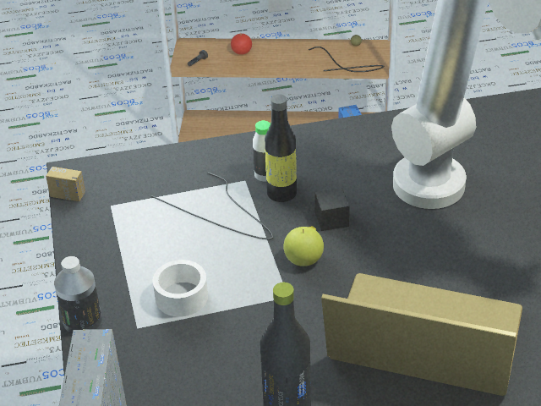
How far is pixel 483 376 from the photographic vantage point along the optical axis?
1.759 meters

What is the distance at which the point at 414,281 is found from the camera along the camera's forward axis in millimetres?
1996

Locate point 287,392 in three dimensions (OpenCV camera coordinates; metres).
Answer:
(0.026, 0.289, 1.666)

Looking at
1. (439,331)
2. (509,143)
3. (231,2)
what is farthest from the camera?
(231,2)

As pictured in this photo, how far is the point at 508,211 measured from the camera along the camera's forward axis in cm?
213.2

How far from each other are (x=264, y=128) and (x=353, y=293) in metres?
0.398

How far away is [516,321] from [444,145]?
1.195 ft

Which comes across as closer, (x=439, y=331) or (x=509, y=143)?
(x=439, y=331)

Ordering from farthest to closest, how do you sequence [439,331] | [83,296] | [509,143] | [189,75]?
1. [189,75]
2. [509,143]
3. [83,296]
4. [439,331]

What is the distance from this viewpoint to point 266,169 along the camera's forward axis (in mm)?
2144

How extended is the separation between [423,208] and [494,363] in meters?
0.496

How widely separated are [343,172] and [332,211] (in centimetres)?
18.0

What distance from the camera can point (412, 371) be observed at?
71.43 inches

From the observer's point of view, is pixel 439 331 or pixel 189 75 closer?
pixel 439 331

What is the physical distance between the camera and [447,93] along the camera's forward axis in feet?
6.484

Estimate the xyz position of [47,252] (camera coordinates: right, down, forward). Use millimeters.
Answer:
(-695, 154, 3403)

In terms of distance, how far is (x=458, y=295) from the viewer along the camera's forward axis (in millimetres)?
1949

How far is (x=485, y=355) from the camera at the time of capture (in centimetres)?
170.5

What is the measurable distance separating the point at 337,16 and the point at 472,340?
9.424ft

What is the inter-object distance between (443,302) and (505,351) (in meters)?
0.271

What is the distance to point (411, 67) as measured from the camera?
13.455 feet

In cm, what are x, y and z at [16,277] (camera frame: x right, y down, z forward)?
(-77.4, 22.8, 332.3)
